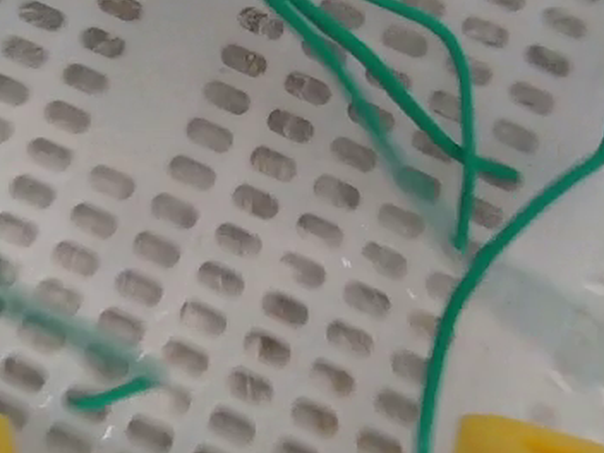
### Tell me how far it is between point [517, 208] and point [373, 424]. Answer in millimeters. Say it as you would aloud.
fifty-nine millimetres

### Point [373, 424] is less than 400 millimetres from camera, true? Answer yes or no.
yes

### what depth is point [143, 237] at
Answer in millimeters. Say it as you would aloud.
one hundred fifty-one millimetres

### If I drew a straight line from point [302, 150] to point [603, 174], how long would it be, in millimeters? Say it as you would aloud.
seventy-two millimetres

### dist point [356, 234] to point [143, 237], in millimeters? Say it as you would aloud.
forty-eight millimetres

